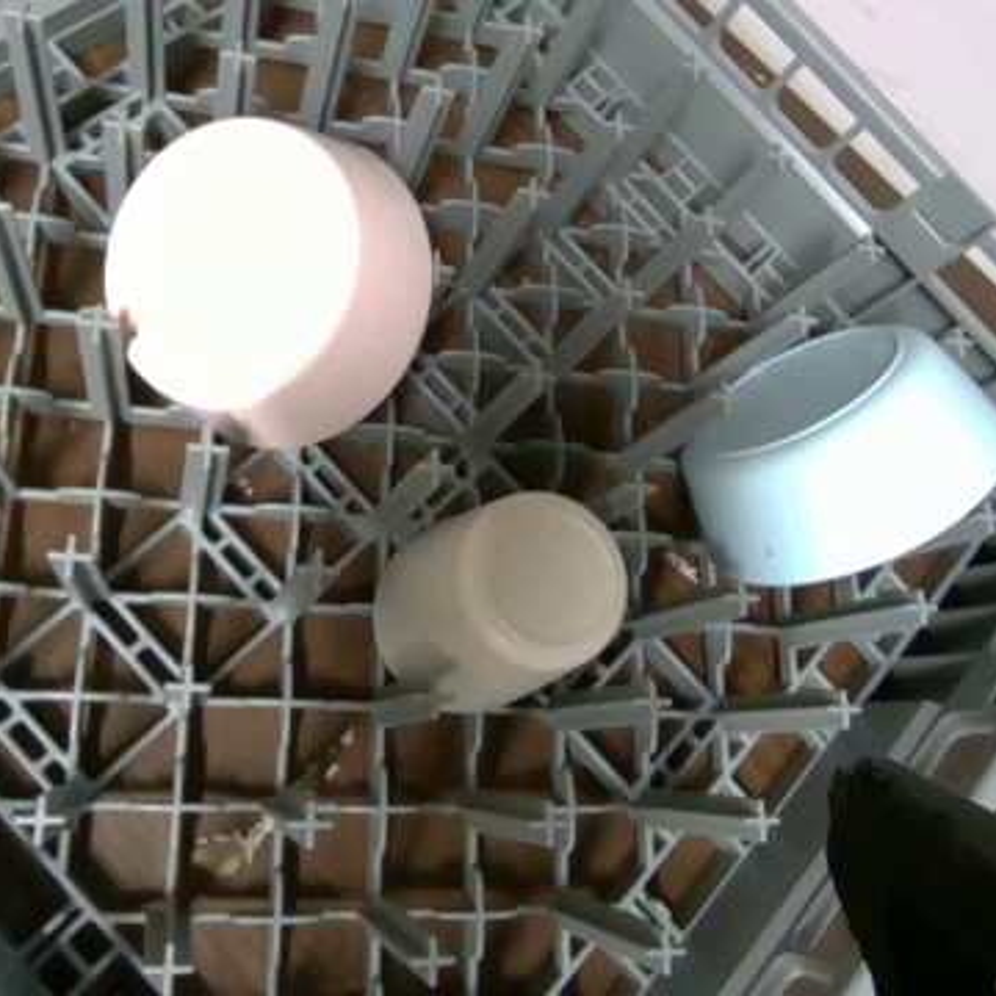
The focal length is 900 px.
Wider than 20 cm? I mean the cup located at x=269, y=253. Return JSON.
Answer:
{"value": false}
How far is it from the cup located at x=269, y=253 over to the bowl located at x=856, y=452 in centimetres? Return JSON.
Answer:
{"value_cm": 20.5}
